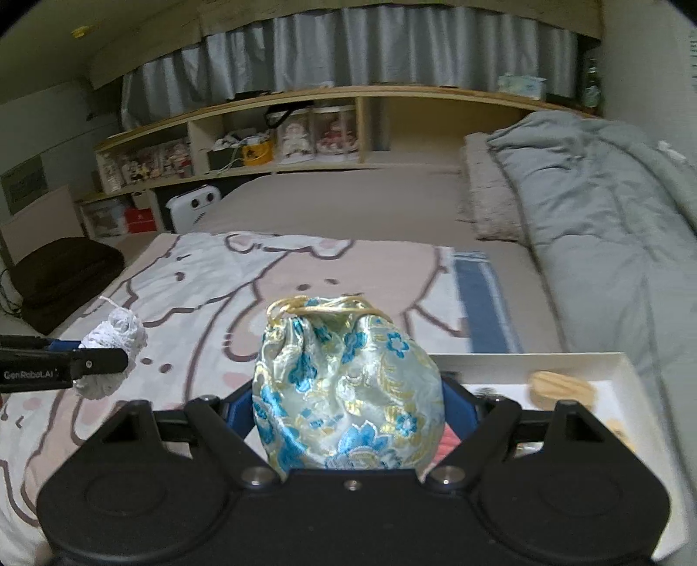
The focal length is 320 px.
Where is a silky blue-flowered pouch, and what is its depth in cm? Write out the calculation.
Position in the image: (347, 394)
Endpoints: (252, 388), (441, 382)
Size in pixels = √((441 − 252)² + (388 − 382)²) = 189 px
Real size ≈ 7.1 cm
Distance from the camera = focal length × real size / size in pixels = 320 × 7.1 / 189 = 12.0 cm
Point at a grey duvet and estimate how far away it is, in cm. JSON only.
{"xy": [610, 209], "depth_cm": 48.0}
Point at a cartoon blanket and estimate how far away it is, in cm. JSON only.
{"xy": [201, 293], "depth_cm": 55.5}
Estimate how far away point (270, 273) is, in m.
0.595
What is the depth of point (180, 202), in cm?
107.0
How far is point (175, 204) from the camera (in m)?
1.055
